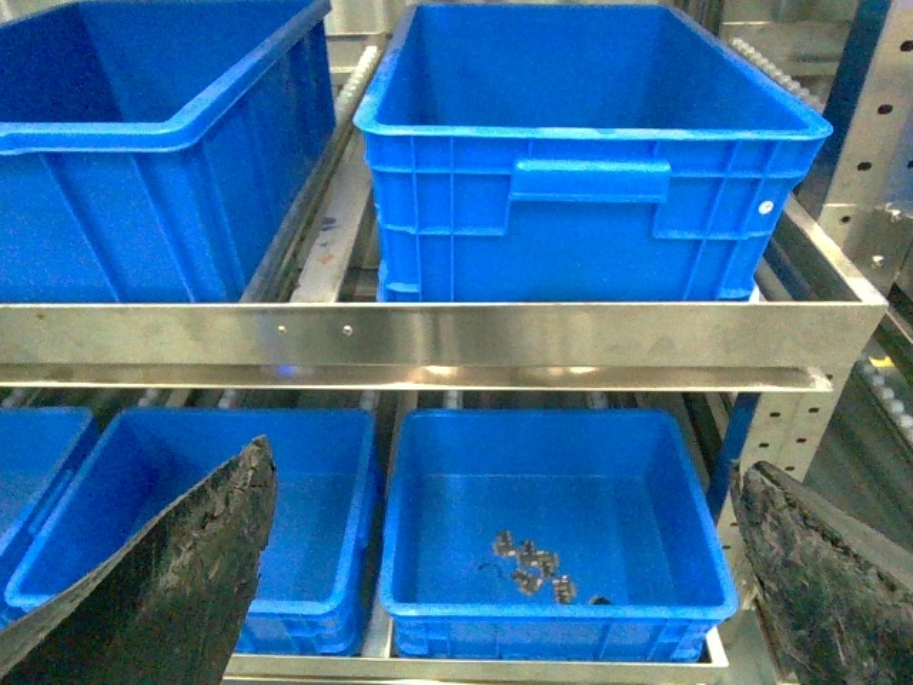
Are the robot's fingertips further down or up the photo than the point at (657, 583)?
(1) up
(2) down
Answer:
(1) up
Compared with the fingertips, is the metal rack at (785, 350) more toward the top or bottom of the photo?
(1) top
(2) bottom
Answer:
(1) top
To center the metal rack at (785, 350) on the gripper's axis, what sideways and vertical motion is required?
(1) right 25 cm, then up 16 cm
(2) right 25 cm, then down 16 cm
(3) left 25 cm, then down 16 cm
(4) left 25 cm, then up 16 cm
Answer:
(2) right 25 cm, then down 16 cm
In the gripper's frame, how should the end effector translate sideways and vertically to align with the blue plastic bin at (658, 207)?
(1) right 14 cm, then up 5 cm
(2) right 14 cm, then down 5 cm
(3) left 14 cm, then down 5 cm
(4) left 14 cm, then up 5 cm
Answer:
(2) right 14 cm, then down 5 cm
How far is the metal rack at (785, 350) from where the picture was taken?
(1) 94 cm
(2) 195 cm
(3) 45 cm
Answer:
(3) 45 cm
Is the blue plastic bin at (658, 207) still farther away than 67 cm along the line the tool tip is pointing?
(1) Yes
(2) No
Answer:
(2) No
